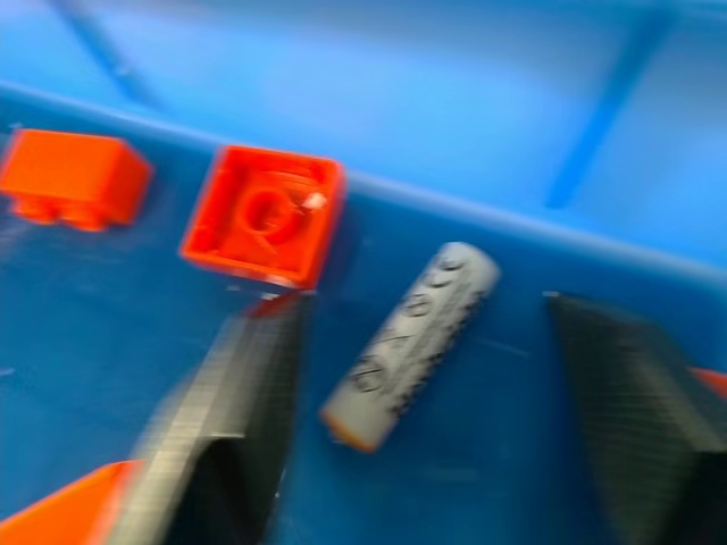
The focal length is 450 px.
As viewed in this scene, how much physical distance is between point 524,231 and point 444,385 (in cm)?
4.1

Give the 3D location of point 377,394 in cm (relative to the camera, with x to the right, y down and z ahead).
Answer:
(0.4, 2.5, 9.1)

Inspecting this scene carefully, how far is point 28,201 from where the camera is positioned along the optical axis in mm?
118

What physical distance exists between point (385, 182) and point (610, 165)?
50 mm

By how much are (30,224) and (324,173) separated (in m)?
0.091

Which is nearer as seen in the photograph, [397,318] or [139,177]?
[397,318]

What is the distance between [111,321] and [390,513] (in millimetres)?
83

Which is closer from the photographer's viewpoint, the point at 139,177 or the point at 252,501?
the point at 252,501

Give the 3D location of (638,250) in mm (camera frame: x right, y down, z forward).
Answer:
(63, -5, 100)

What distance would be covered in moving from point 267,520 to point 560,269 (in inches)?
3.14

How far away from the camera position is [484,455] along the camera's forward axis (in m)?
0.092

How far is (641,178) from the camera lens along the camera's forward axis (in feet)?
0.275

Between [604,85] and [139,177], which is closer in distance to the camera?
[604,85]

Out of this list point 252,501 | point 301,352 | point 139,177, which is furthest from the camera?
point 139,177

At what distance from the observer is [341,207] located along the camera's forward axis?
113 millimetres

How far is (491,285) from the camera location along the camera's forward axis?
0.335 feet

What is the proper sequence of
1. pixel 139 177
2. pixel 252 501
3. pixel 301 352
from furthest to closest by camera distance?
pixel 139 177
pixel 301 352
pixel 252 501

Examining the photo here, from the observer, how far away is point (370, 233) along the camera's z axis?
0.363ft

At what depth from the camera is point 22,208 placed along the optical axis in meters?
0.119

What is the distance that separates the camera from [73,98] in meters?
0.134

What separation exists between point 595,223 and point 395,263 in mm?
46

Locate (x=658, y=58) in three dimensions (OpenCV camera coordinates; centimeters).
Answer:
(4.3, -3.1, 6.3)

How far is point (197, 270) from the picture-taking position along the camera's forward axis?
116 mm
